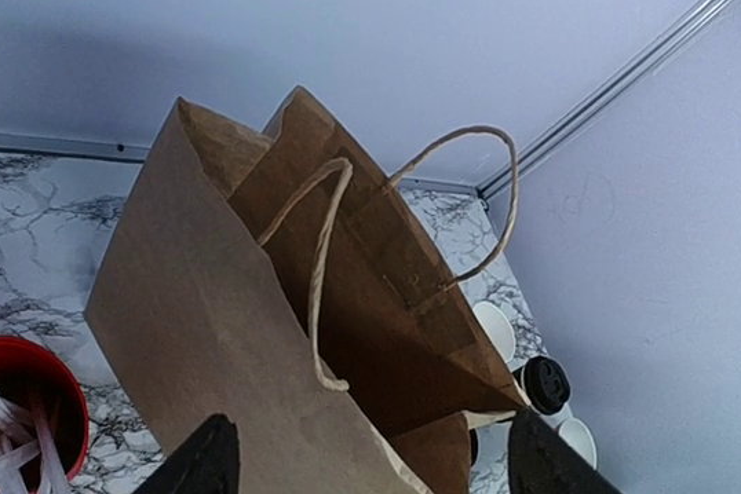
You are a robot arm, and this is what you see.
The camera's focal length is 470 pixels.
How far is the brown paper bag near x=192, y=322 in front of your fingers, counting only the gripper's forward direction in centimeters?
13.4 cm along the approach axis.
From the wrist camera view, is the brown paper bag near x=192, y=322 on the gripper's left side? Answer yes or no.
yes
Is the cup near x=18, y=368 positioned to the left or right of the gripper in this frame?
Left, as far as I can tell.
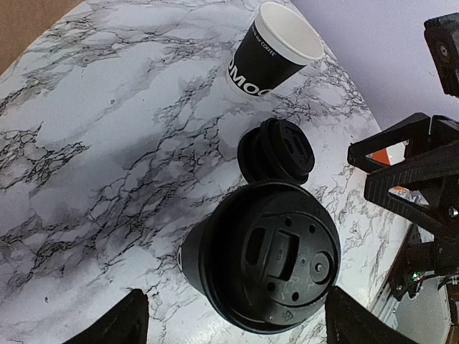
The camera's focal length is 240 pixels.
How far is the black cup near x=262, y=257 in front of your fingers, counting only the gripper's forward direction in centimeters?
2.0 cm along the approach axis.
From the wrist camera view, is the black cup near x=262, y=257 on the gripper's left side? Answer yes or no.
no
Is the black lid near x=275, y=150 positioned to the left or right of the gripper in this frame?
Right, as far as I can tell.
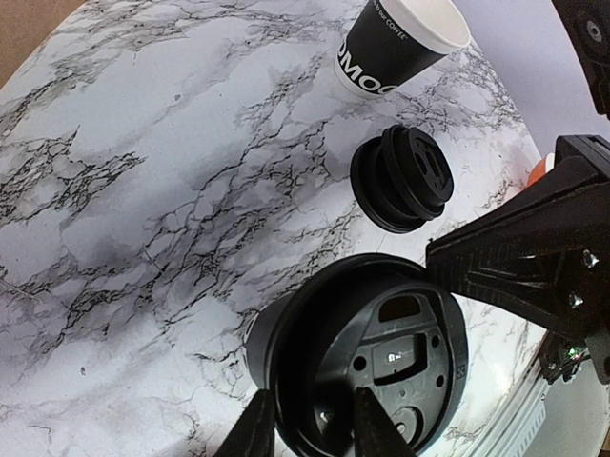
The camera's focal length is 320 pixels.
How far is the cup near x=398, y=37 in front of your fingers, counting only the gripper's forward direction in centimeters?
18.6 cm along the approach axis.
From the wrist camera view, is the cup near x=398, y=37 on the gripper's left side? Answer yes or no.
no
